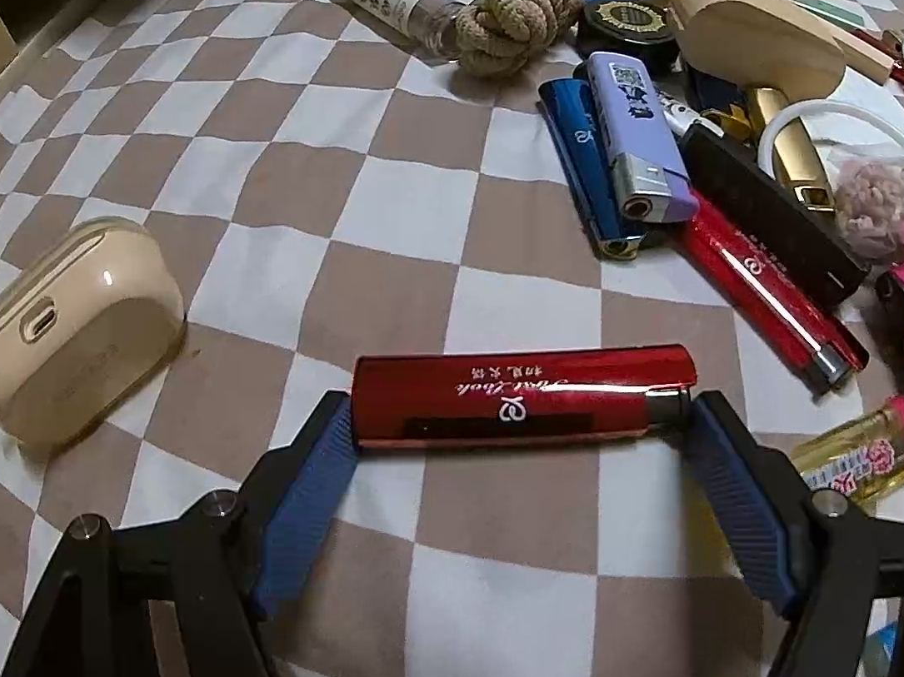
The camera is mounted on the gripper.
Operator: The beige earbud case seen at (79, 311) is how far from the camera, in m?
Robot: 0.089 m
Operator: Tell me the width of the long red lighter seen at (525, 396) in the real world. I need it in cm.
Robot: 2.0 cm
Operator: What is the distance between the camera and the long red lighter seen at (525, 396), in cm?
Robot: 10.6 cm
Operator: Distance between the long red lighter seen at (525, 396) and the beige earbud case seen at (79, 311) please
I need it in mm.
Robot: 109 mm
